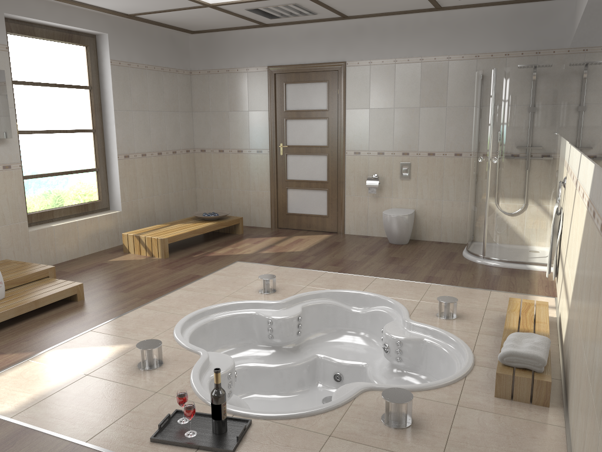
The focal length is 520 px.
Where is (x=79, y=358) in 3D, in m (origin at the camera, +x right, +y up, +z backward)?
(-1.37, -0.82, -3.22)

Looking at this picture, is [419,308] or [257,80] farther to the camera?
[257,80]

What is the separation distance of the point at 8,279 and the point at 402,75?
4554 mm

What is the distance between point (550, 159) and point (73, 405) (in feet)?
14.3

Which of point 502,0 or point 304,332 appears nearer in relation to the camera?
point 304,332

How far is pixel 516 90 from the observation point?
4.82 m

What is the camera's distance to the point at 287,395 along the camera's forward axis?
3989 millimetres

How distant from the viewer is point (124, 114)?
20.2 ft

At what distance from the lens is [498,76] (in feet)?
16.1

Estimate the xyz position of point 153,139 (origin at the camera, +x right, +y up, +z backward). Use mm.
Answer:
(-1882, 1096, -6636)

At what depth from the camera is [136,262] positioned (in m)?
5.43

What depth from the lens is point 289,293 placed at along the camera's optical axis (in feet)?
14.4

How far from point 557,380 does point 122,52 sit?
5514 millimetres

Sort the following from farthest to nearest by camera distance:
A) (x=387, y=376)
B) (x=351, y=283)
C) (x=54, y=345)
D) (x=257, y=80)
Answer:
(x=257, y=80) > (x=351, y=283) > (x=387, y=376) > (x=54, y=345)

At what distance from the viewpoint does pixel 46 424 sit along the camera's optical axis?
2.52 meters

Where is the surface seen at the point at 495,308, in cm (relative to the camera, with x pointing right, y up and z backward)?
(150, -63, -402)

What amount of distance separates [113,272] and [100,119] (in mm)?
1983

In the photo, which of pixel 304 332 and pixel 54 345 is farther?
pixel 304 332

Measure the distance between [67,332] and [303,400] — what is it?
5.80 ft

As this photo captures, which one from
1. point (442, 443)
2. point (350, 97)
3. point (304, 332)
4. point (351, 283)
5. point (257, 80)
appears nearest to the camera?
point (442, 443)

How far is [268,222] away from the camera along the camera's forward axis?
23.5 ft

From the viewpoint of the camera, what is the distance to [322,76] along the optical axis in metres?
6.48

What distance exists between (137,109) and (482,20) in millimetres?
4094
